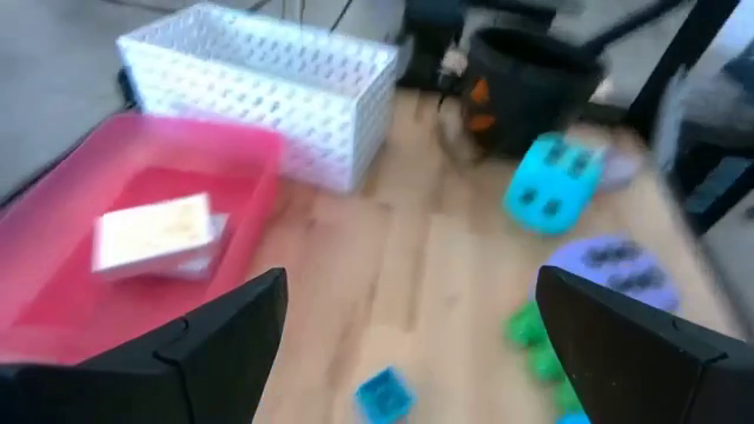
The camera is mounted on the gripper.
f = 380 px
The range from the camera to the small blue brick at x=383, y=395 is 282 mm.
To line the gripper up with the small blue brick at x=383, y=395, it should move 8 mm to the left and 166 mm down.
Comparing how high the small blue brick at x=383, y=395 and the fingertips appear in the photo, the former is lower.
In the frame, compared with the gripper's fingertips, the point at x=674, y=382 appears lower.
